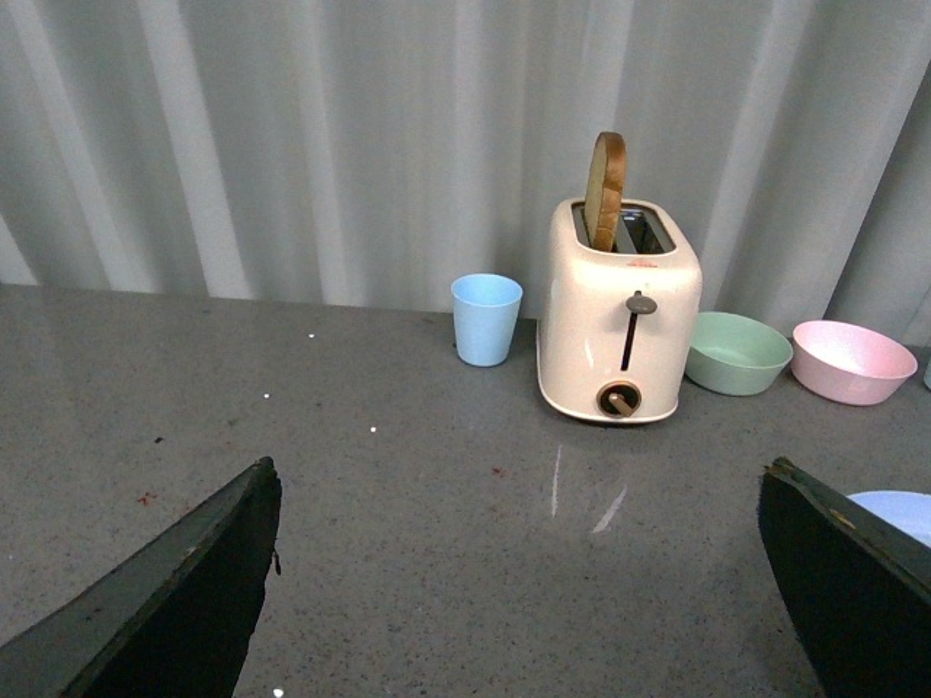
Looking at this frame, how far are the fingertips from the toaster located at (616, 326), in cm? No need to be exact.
The toaster located at (616, 326) is located 42cm from the end effector's fingertips.

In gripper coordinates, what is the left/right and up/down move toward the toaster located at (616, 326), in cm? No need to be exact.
The sideways and vertical offset from the gripper's axis to the toaster located at (616, 326) is 12cm right and 16cm down.

